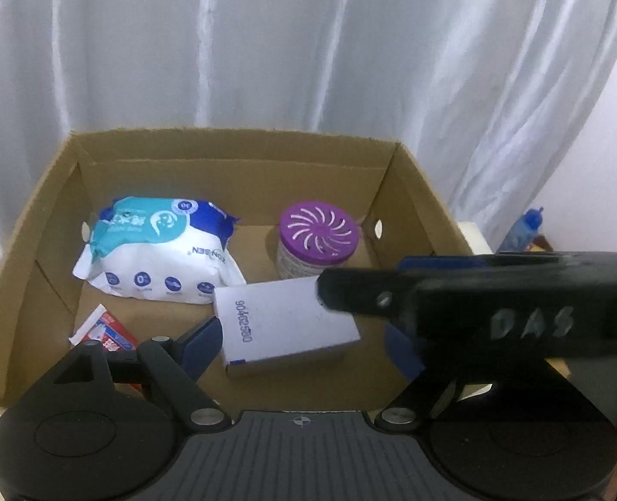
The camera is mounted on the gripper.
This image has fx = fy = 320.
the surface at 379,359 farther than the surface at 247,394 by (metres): 0.038
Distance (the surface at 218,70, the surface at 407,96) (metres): 0.254
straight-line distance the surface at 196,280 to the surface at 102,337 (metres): 0.086
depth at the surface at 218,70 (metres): 0.280
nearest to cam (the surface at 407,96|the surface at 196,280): surface at 196,280
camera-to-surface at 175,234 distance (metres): 0.212
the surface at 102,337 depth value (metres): 0.195
